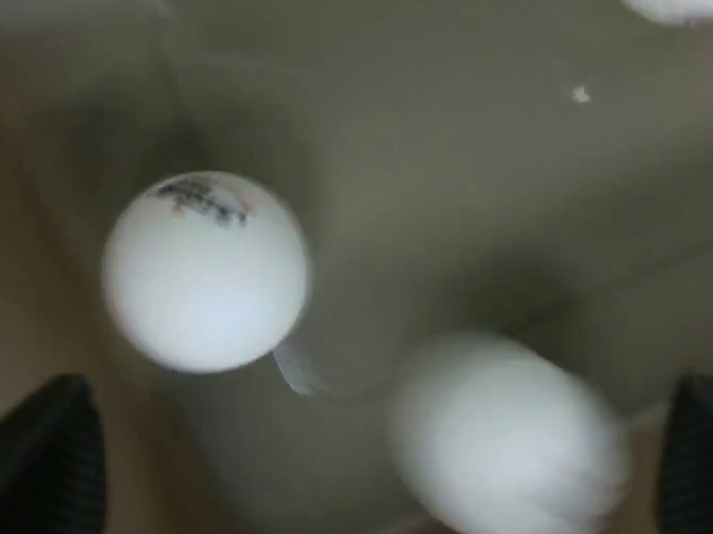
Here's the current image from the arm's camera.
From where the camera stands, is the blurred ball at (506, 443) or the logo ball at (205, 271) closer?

The logo ball.

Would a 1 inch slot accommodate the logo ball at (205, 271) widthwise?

No.

